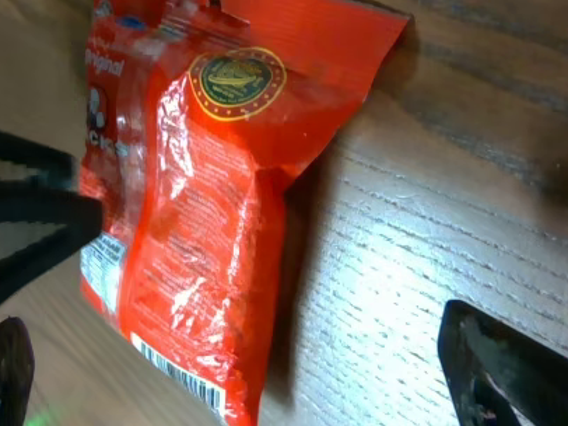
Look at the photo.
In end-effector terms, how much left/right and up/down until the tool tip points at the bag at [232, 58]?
I'd say 0.1 inches right and 1.9 inches up.
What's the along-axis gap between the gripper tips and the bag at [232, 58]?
Close to 2.7 inches.
